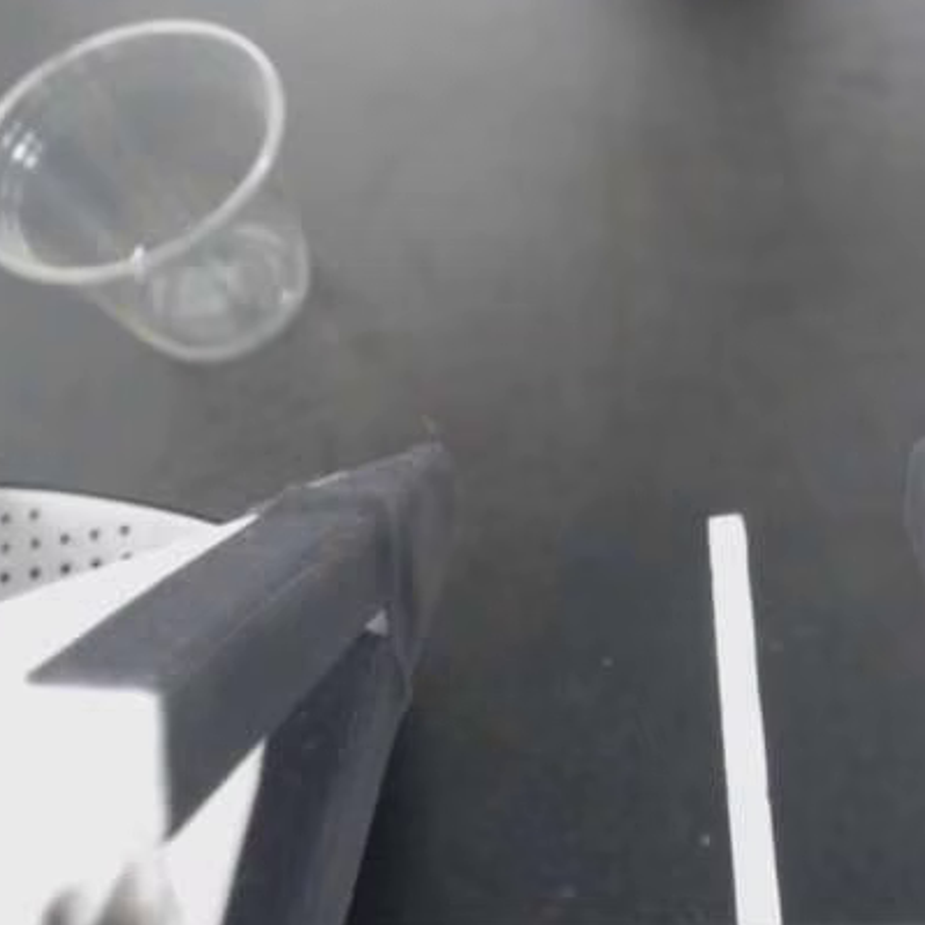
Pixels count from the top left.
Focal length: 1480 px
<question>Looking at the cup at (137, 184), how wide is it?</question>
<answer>About 9.4cm.</answer>
